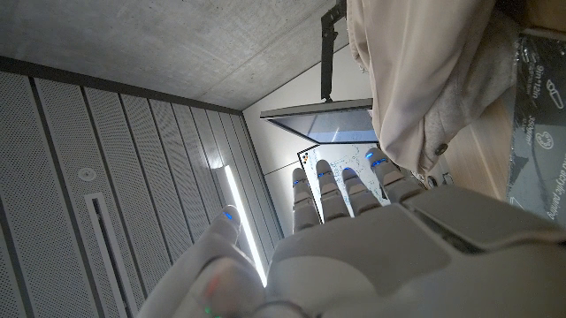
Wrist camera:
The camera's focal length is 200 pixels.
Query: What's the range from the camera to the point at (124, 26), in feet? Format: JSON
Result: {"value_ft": 3.5}
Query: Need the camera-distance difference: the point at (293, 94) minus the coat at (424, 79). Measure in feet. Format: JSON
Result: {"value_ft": 7.3}
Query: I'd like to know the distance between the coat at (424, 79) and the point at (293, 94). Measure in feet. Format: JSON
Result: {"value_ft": 7.7}
